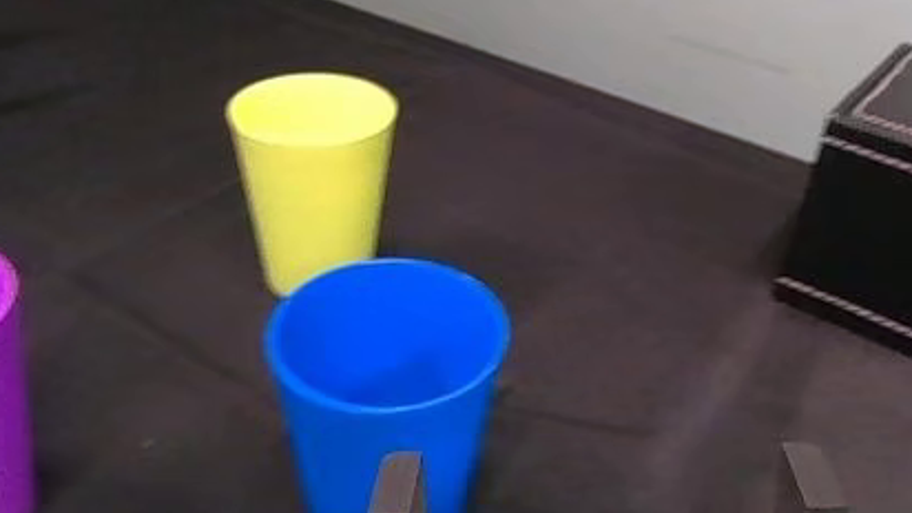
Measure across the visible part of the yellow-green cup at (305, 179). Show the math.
Actual span ≈ 6.0 cm
Opposite edges: (243, 194), (390, 159)
Apparent span = √((390 - 243)² + (194 - 159)²) = 151 px
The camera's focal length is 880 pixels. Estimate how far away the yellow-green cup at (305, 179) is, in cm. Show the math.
Distance = focal length × actual span / apparent span = 880 × 6.0 / 151 = 35.0 cm
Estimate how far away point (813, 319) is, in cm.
39.6
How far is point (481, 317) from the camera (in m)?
0.255
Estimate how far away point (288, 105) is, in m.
0.366
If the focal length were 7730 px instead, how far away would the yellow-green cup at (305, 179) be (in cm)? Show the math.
Distance = focal length × actual span / apparent span = 7730 × 6.0 / 151 = 307.2 cm
